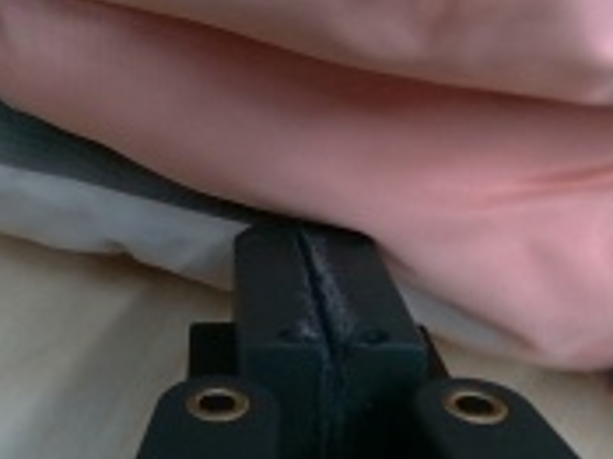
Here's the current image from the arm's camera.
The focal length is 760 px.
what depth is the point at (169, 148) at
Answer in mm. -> I'd estimate 89 millimetres.
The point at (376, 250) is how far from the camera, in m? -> I'd say 0.093 metres.
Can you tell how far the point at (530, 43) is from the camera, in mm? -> Looks like 76 millimetres.
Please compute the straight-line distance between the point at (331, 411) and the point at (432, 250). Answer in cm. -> They're about 2.6 centimetres apart.
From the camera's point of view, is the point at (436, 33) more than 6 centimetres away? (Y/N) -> Y
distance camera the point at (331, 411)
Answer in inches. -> It's roughly 3.0 inches from the lens.
